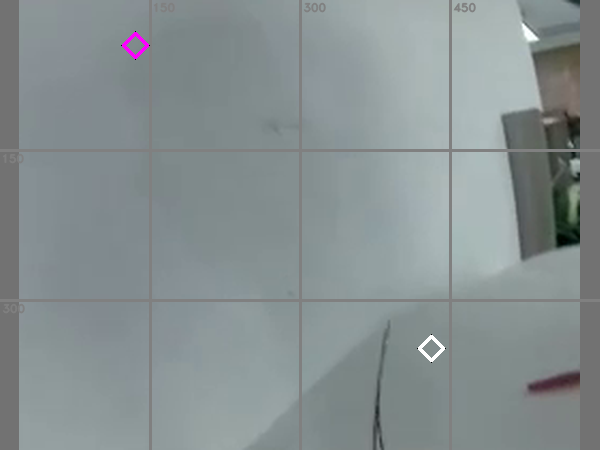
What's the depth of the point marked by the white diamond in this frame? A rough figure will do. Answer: 37 cm or so.
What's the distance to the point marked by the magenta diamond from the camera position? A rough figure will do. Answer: Looks like 30 cm.
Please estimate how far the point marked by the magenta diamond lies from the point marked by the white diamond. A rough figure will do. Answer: roughly 48 cm
